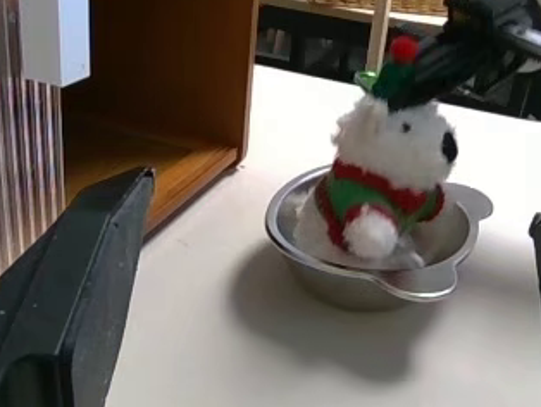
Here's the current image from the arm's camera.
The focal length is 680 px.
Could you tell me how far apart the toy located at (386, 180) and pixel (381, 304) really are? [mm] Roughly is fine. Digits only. 70
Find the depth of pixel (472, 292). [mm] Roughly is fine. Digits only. 411
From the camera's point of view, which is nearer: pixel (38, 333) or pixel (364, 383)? pixel (38, 333)
